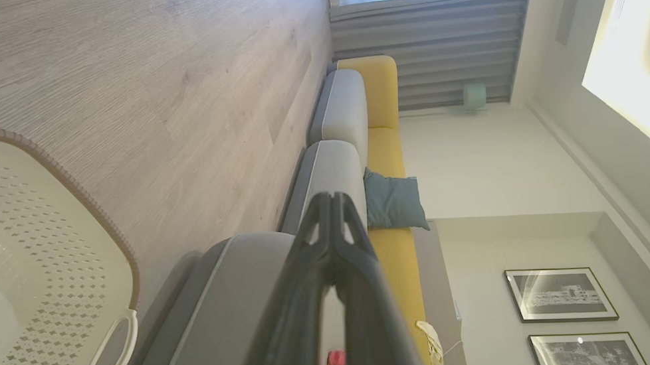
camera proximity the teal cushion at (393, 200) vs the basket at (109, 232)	basket
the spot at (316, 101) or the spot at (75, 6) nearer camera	spot at (75, 6)
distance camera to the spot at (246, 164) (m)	1.17
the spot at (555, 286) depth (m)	2.41
